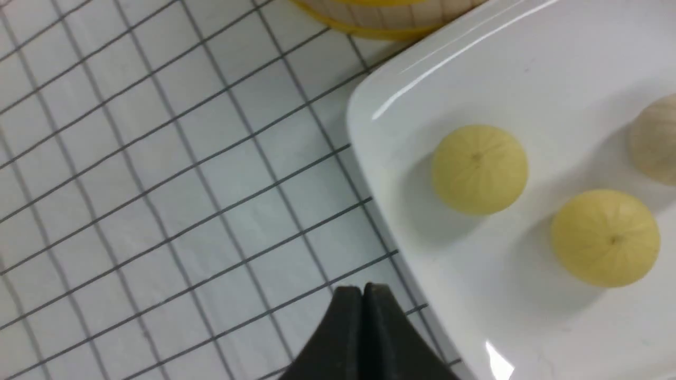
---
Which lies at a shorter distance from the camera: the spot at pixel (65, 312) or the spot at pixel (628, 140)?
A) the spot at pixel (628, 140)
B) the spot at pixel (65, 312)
A) the spot at pixel (628, 140)
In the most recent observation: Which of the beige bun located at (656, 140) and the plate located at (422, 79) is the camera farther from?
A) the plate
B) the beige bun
A) the plate
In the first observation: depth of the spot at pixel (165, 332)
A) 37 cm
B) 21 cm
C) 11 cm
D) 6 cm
A) 37 cm
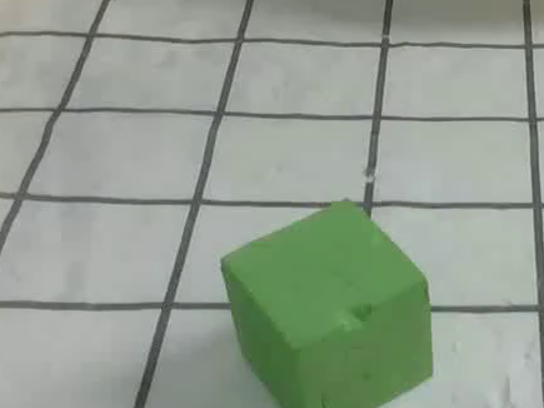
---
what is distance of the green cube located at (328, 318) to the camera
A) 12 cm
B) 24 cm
B) 24 cm
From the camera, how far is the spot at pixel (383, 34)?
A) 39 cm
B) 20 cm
A) 39 cm
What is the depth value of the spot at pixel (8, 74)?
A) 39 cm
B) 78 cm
A) 39 cm
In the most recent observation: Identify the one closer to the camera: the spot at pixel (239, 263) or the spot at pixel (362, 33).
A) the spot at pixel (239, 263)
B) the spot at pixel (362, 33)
A) the spot at pixel (239, 263)
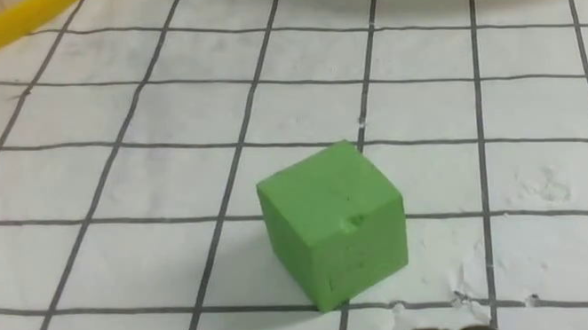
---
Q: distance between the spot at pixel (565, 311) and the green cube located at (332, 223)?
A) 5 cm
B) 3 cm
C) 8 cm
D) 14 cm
C) 8 cm
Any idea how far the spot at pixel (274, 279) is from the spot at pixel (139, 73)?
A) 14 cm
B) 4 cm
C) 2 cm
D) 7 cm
A) 14 cm
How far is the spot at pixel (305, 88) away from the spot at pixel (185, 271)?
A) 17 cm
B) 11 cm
B) 11 cm
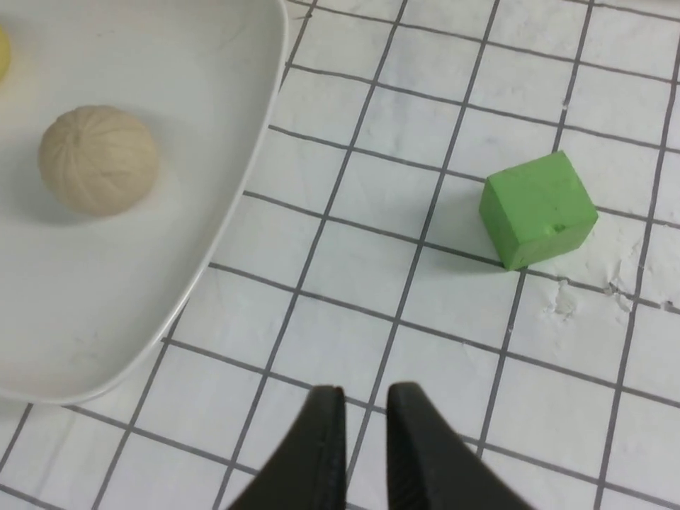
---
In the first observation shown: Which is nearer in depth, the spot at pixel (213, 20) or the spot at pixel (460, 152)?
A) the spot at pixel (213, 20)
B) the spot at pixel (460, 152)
B) the spot at pixel (460, 152)
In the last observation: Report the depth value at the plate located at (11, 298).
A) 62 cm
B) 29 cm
B) 29 cm
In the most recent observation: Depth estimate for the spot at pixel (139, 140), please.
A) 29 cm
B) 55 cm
A) 29 cm
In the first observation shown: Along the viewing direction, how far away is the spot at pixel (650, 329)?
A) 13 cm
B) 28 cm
B) 28 cm
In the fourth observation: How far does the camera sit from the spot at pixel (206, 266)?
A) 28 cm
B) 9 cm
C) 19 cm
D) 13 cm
A) 28 cm
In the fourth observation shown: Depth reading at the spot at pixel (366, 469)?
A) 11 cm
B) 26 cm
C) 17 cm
B) 26 cm
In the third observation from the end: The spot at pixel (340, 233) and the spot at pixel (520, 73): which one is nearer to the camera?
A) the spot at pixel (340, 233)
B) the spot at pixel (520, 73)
A) the spot at pixel (340, 233)
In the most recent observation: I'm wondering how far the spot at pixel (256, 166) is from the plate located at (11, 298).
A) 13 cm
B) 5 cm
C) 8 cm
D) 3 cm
A) 13 cm
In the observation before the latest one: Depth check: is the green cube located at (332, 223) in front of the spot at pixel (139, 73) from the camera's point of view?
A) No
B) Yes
B) Yes
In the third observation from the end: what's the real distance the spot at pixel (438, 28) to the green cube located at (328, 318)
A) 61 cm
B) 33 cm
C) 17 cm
C) 17 cm
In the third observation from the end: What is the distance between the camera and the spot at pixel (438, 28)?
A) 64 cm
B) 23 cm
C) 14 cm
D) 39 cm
D) 39 cm
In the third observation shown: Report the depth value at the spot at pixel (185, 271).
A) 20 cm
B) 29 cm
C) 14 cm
B) 29 cm
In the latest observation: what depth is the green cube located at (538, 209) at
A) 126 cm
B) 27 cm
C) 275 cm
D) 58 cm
B) 27 cm
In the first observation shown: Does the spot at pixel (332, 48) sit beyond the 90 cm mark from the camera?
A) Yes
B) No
B) No
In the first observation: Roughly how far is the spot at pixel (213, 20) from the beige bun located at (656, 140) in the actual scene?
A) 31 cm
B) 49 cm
A) 31 cm
